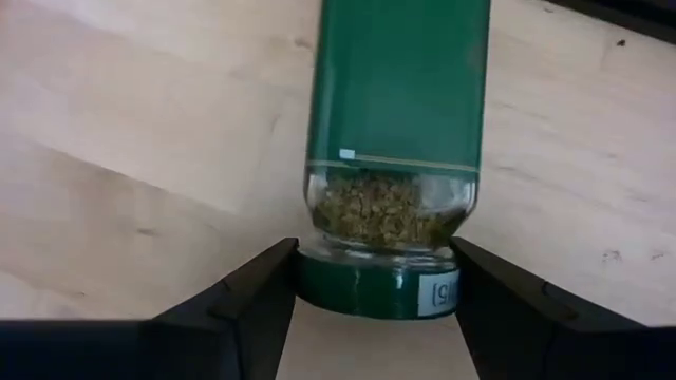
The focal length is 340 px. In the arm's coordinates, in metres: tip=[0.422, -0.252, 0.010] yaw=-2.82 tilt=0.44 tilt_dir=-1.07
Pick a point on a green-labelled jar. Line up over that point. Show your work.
Green-labelled jar: at (396, 158)
Going straight down, the gripper lands at: (373, 250)
Offset right in the image ≈ 0.006 m
Offset up in the image ≈ 0.025 m
Image right, in the arm's axes = (cos(yaw), sin(yaw)) = (cos(-2.82), sin(-2.82)) = (-0.949, -0.316)
Image up, in the arm's axes = (-sin(yaw), cos(yaw)) = (0.316, -0.949)
Move = offset right · image right + offset up · image up = 0.006 · (-0.949, -0.316) + 0.025 · (0.316, -0.949) = (0.002, -0.026) m
Target = tip + move = (0.422, -0.252) + (0.002, -0.026) = (0.424, -0.278) m
Length of the move = √(0.002² + (-0.026)²) = 0.026 m
Lined up to begin with (within 0.02 m)? 0.026 ≥ 0.02, so no
